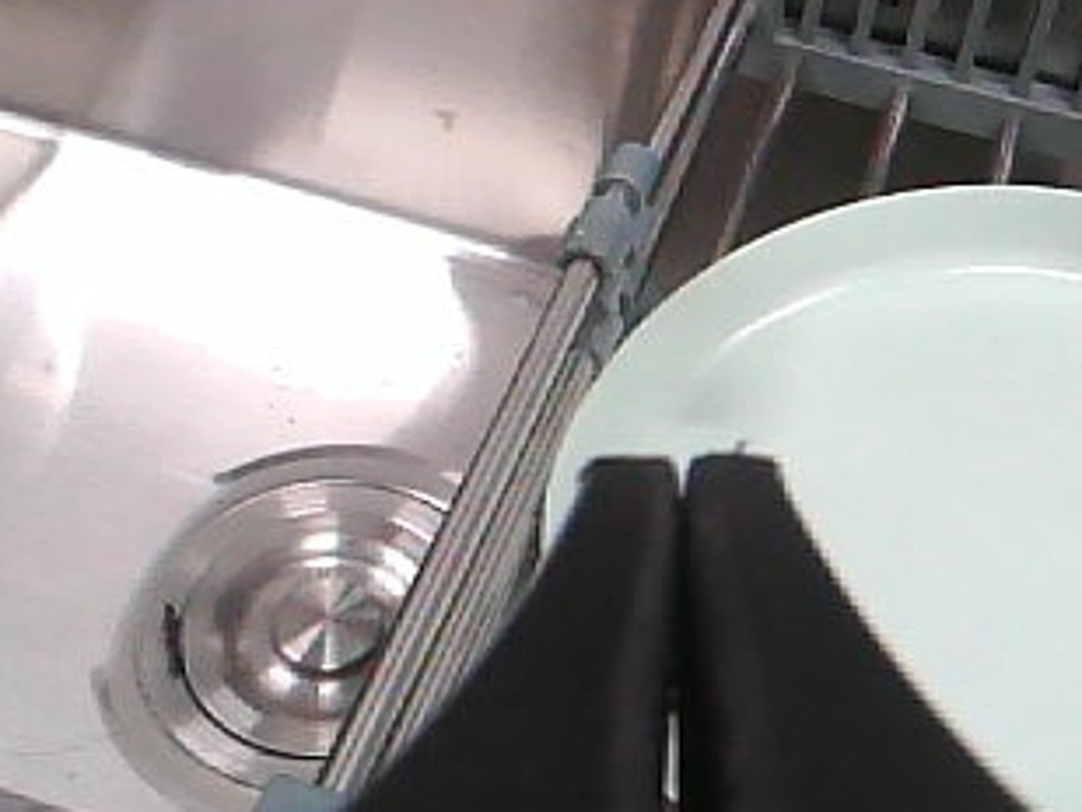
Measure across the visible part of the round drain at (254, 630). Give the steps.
True span ≈ 12.3 cm
Opposite edges: (173, 794), (345, 450)
Span in the image = √((345 - 173)² + (794 - 450)²) = 385 px
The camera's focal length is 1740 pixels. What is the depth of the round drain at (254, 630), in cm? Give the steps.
Depth = focal length × true span / span in the image = 1740 × 12.3 / 385 = 55.6 cm
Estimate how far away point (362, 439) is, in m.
0.59
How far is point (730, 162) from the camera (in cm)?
52.2
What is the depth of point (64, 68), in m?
0.66
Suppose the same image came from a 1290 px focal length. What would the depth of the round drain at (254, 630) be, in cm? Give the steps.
Depth = focal length × true span / span in the image = 1290 × 12.3 / 385 = 41.2 cm
